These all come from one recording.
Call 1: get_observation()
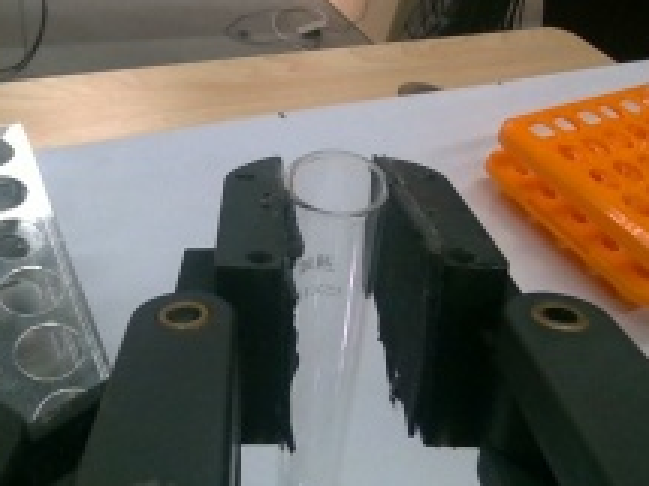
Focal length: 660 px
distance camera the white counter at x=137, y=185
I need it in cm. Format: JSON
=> {"estimate_cm": 34.4}
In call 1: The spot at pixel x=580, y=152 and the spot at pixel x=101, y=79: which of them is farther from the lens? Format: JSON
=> {"estimate": "spot at pixel x=101, y=79"}
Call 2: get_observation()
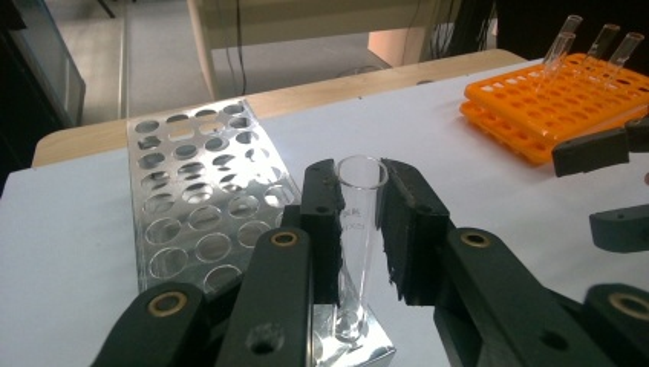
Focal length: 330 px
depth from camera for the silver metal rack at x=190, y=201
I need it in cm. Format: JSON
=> {"estimate_cm": 21.0}
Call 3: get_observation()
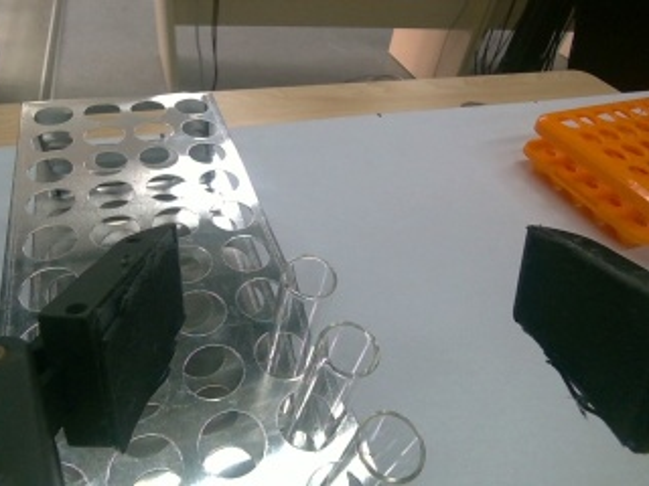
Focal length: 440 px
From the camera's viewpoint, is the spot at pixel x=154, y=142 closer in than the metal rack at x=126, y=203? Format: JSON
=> {"estimate": false}
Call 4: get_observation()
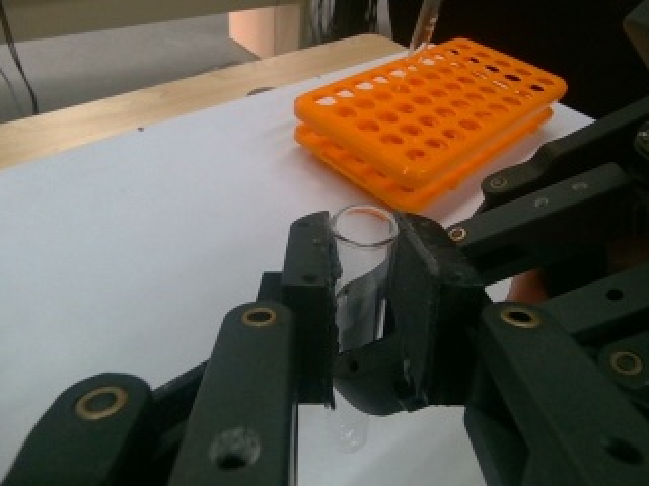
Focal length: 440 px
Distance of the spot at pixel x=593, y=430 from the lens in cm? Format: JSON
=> {"estimate_cm": 5.0}
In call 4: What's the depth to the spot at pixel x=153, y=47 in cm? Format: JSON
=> {"estimate_cm": 202.1}
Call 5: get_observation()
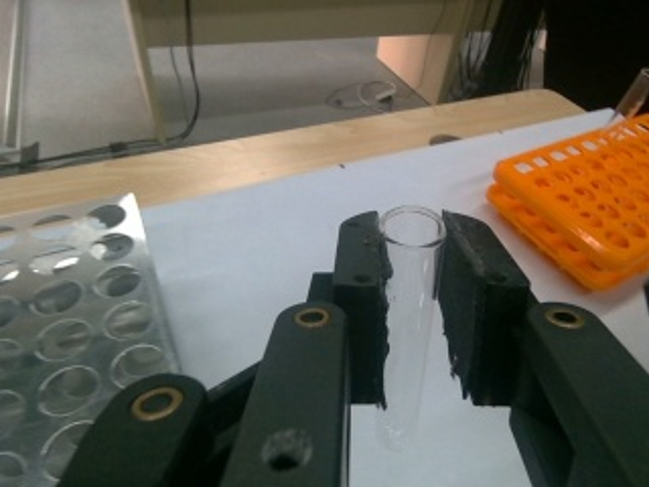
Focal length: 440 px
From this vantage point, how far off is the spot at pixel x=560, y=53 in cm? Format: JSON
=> {"estimate_cm": 126.9}
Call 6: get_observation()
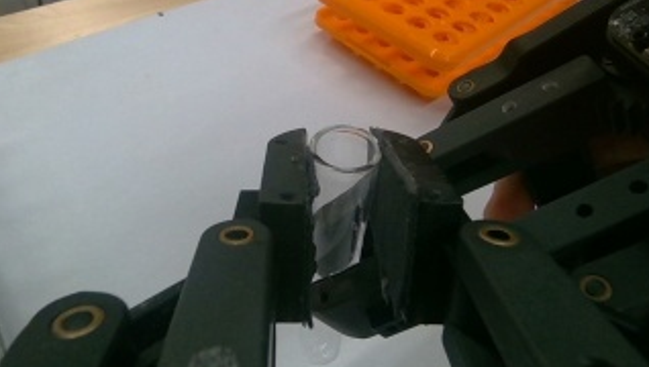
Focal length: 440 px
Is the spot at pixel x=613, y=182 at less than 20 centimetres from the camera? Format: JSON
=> {"estimate": true}
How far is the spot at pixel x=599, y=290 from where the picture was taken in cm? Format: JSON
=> {"estimate_cm": 8.4}
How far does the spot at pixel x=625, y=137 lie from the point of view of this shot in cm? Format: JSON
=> {"estimate_cm": 11.1}
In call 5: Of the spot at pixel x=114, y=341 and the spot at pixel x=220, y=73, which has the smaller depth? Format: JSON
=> {"estimate": "spot at pixel x=114, y=341"}
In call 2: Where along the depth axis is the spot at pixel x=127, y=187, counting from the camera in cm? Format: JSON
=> {"estimate_cm": 32.1}
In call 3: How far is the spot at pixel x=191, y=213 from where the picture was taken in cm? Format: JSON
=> {"estimate_cm": 18.6}
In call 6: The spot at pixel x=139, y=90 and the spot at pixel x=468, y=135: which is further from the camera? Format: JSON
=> {"estimate": "spot at pixel x=139, y=90"}
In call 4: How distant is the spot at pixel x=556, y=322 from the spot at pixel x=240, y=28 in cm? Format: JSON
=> {"estimate_cm": 230.5}
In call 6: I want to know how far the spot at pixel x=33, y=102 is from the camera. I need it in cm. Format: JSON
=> {"estimate_cm": 27.6}
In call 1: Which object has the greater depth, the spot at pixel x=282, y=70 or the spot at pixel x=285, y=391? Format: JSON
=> {"estimate": "spot at pixel x=282, y=70"}
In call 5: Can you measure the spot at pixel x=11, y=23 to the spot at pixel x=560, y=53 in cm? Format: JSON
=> {"estimate_cm": 245.0}
